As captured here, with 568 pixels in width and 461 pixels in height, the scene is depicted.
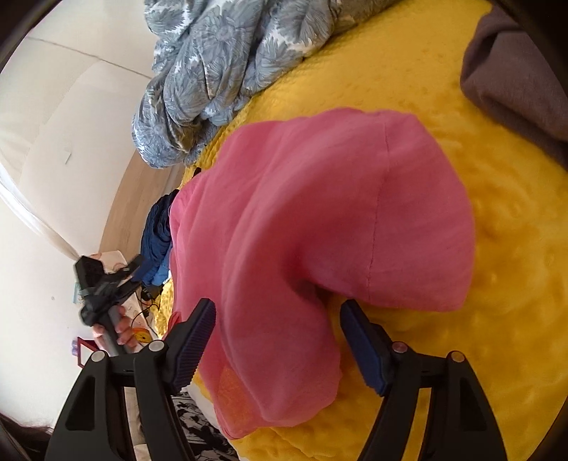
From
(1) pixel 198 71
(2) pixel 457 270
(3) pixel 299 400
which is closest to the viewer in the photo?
(2) pixel 457 270

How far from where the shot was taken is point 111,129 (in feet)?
3.237

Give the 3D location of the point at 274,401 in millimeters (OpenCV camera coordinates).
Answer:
(-2, 88, 97)

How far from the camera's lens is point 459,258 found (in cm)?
6.7

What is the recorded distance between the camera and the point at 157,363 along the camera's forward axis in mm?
61

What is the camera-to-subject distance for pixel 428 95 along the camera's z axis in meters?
0.111

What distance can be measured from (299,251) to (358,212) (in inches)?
1.27

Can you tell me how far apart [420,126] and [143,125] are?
0.640 meters

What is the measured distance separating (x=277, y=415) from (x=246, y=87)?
1.855ft

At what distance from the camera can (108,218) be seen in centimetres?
97.3

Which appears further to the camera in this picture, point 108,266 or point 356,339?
point 108,266

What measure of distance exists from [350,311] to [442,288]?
0.149 ft

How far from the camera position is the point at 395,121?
8.2 cm

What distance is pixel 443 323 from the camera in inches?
3.26

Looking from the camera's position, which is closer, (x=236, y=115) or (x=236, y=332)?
(x=236, y=332)

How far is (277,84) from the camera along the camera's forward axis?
36.9 cm

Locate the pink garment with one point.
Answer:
(320, 231)

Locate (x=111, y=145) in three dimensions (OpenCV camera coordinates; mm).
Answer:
(-1089, -639, 996)
